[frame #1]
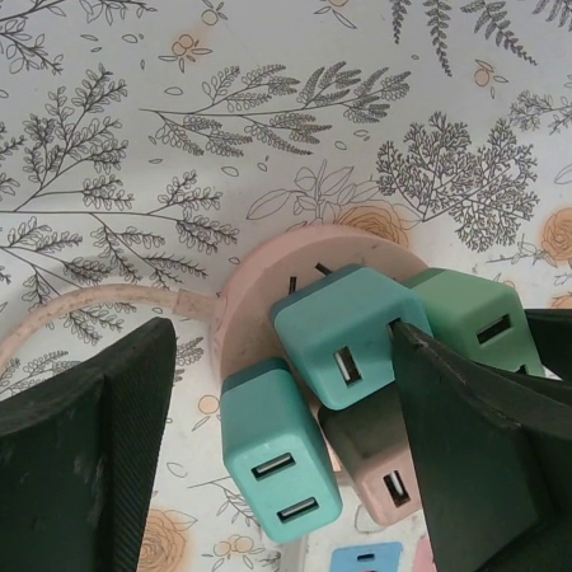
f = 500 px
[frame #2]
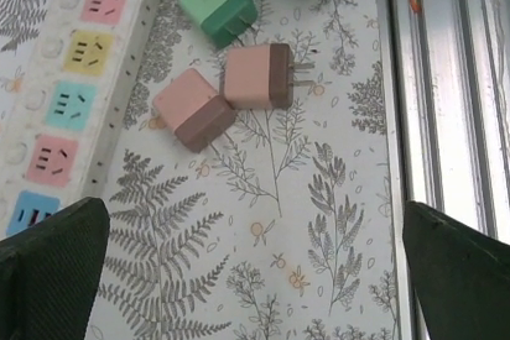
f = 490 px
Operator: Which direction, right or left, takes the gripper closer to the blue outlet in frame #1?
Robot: Right
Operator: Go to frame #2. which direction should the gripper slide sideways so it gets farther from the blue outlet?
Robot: Right
